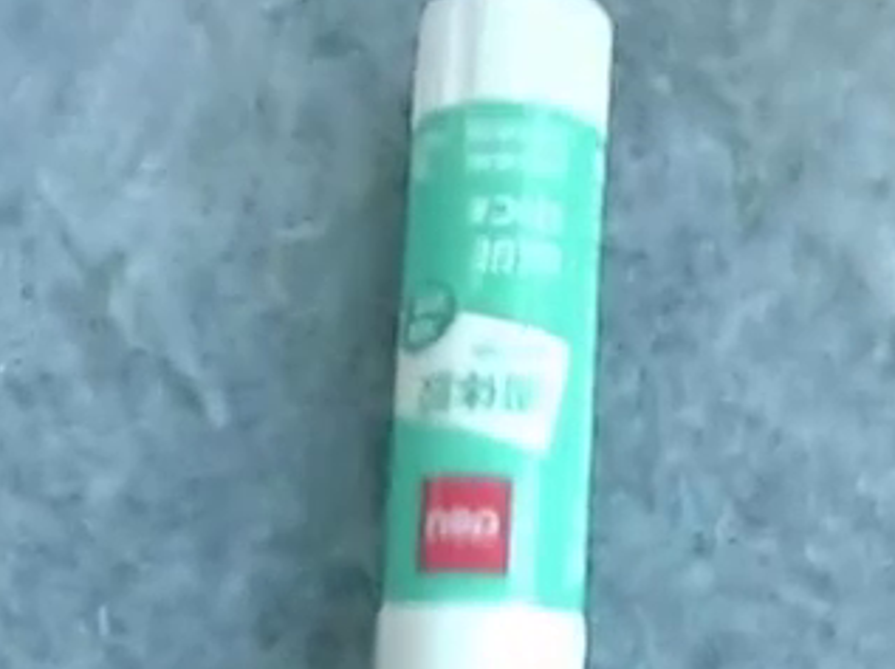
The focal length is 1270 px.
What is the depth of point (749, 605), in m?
0.130
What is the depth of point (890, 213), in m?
0.135
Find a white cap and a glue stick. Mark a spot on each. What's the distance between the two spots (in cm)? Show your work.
White cap: pixel (520, 40), depth ~ 11.9 cm
Glue stick: pixel (484, 608), depth ~ 11.2 cm
Difference in the image plane ~ 5.3 cm
Depth difference = 11.9 - 11.2 = 0.7 cm
Distance = sqrt(difference in the image plane**2 + depth difference**2) = sqrt(5.3**2 + 0.7**2) = 5.3 cm
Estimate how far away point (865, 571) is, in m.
0.130
